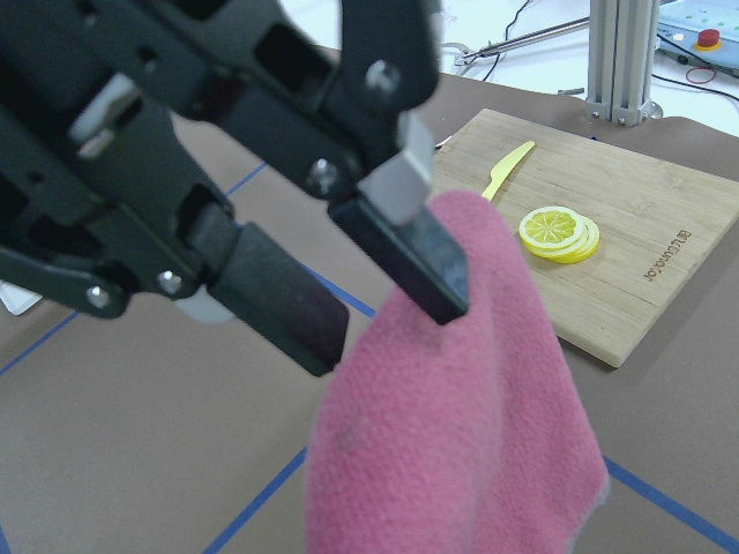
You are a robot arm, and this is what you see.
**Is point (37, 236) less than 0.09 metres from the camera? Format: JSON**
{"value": false}

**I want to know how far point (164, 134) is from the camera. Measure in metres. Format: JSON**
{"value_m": 0.122}

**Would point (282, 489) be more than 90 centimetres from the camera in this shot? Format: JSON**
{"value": false}

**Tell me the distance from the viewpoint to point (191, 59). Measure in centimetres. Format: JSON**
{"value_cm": 8.2}

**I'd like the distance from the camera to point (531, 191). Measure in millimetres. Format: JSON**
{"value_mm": 589}

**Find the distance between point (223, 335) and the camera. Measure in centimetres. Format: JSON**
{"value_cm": 59.6}

